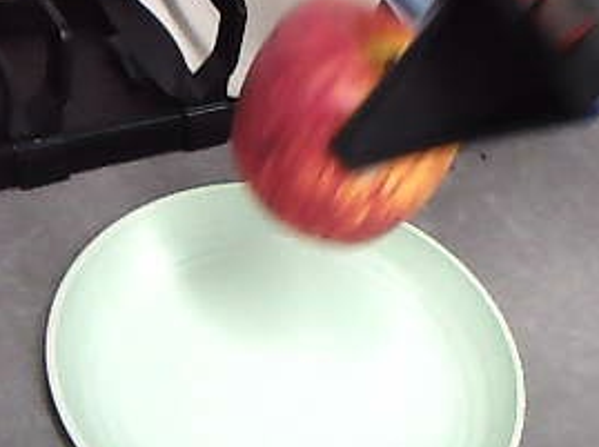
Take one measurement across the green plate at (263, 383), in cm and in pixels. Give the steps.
Real span ≈ 19.6 cm
Opposite edges: (49, 325), (517, 437)
Span in pixels = √((517 - 49)² + (437 - 325)²) = 481 px
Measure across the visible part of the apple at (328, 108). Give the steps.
Real span ≈ 7.2 cm
Opposite edges: (291, 12), (377, 234)
Span in pixels = √((377 - 291)² + (234 - 12)²) = 238 px
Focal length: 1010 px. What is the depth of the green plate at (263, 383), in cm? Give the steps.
Distance = focal length × real span / span in pixels = 1010 × 19.6 / 481 = 41.2 cm
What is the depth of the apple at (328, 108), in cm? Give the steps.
Distance = focal length × real span / span in pixels = 1010 × 7.2 / 238 = 30.6 cm
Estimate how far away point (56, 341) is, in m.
0.397
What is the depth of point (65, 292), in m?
0.410
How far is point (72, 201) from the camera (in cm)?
47.2
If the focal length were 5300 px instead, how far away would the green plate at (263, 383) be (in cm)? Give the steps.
Distance = focal length × real span / span in pixels = 5300 × 19.6 / 481 = 216.0 cm
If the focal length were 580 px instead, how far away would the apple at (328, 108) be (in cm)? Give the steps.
Distance = focal length × real span / span in pixels = 580 × 7.2 / 238 = 17.5 cm
